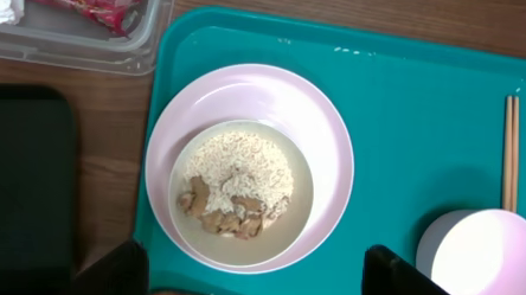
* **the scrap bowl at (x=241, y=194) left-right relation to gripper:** left
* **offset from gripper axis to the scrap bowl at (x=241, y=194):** 0.01 m left, 0.13 m down
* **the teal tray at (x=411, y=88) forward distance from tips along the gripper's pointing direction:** 0.29 m
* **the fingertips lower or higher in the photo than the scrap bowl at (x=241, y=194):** lower
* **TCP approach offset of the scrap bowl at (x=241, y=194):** 0.20 m
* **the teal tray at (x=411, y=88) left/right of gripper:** right
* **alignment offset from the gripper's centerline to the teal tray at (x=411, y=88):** 0.16 m right, 0.07 m down
